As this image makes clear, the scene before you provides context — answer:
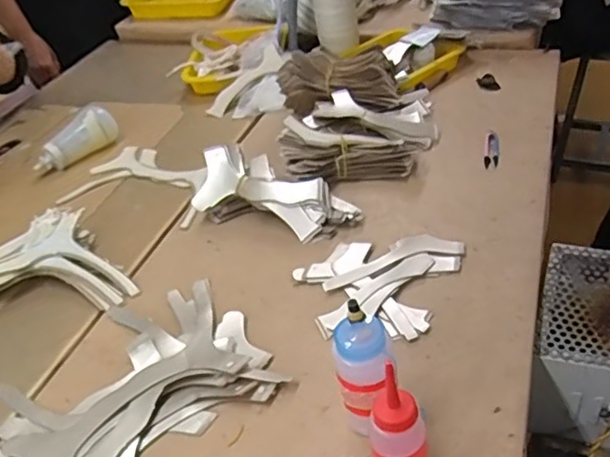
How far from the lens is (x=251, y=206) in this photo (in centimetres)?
87.9

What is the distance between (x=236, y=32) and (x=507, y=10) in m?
0.56

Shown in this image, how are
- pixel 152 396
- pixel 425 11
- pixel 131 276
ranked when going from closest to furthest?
pixel 152 396
pixel 131 276
pixel 425 11

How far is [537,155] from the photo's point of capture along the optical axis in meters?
0.89

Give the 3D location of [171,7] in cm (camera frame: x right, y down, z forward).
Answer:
(-29.6, -50.3, 151.3)

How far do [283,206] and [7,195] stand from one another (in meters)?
0.48

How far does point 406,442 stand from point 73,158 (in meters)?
0.81

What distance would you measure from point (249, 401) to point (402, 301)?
21.2 centimetres

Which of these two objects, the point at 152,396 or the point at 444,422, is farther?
the point at 152,396

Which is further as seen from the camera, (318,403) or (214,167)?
(214,167)

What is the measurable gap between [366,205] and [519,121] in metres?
0.33

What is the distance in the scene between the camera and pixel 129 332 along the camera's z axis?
72.1 centimetres

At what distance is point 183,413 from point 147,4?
1165mm

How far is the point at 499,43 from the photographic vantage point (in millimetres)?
1215

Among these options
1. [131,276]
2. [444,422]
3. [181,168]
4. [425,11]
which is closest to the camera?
[444,422]

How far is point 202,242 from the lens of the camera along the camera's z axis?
0.85 meters

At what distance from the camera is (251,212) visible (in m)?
0.88

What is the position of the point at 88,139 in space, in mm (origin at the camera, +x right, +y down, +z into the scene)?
(-349, -140, 1072)

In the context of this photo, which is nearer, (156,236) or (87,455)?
(87,455)

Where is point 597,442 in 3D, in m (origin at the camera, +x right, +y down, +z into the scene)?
(0.353, 0.258, 0.644)

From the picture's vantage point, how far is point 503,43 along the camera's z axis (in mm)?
1220

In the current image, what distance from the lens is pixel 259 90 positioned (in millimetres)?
1164

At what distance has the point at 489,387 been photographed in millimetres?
571
